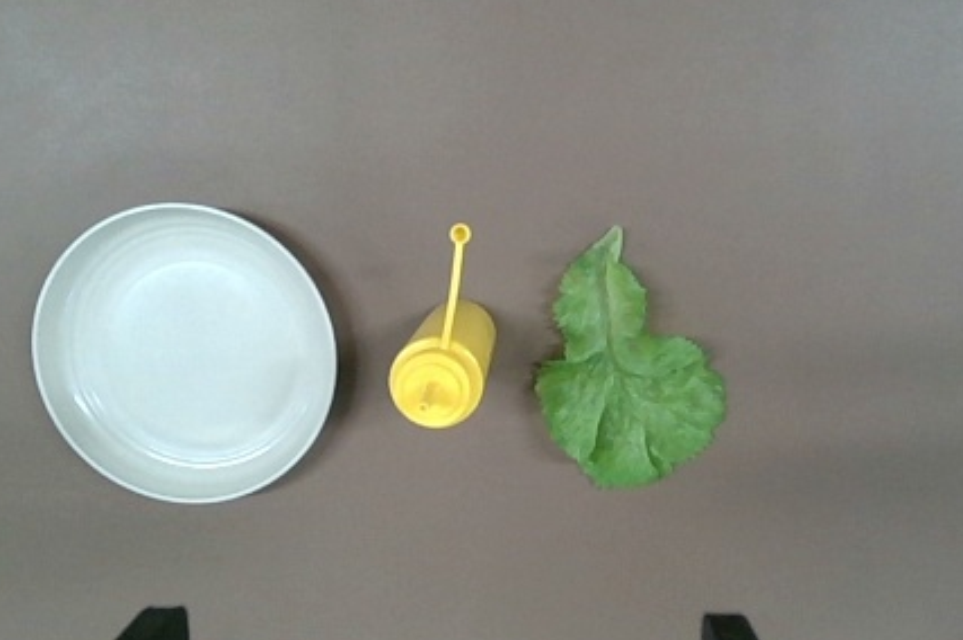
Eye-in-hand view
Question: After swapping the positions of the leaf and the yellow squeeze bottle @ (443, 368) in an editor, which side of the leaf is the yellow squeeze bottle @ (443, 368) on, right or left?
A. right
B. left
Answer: A. right

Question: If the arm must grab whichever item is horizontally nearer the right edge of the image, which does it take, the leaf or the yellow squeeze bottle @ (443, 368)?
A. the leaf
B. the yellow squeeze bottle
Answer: A. the leaf

